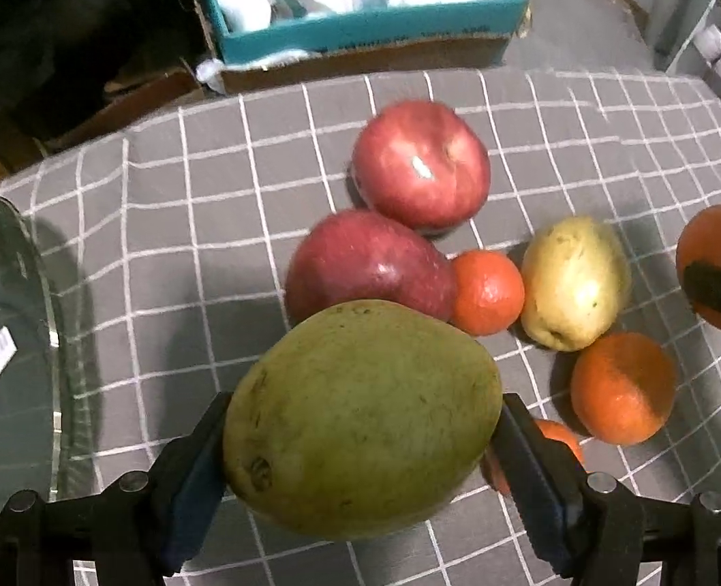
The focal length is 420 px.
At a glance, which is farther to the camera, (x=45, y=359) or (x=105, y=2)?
(x=105, y=2)

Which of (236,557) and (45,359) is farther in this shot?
(45,359)

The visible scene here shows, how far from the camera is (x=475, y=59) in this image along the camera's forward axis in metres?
0.44

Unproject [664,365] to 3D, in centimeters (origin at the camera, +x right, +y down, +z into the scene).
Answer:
(15.6, 3.8, 17.1)

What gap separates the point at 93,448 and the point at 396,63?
0.44 metres

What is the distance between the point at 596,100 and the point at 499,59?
228 mm

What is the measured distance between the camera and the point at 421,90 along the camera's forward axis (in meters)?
0.25

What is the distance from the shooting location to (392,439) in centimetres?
7.7

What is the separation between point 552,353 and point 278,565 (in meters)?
0.19

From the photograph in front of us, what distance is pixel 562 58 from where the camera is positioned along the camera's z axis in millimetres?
884

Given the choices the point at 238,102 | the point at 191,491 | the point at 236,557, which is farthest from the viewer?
the point at 238,102

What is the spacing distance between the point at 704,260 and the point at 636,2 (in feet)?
5.51

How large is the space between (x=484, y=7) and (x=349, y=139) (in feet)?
0.92

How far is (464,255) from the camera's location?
20.5 cm

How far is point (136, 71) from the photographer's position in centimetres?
60.2

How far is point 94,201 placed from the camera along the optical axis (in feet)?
0.71

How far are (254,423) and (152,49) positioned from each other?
2.607ft

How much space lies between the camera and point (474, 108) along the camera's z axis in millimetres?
259

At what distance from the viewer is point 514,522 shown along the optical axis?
7.26 inches

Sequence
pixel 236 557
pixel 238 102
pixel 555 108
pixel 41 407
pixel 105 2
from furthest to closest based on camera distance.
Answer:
1. pixel 105 2
2. pixel 555 108
3. pixel 238 102
4. pixel 41 407
5. pixel 236 557

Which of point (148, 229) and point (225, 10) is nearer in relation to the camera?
point (148, 229)

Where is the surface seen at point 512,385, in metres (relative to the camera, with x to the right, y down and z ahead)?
(0.084, 0.051, 0.217)

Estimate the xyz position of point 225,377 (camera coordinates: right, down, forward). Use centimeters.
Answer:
(-6.5, 4.1, 19.2)
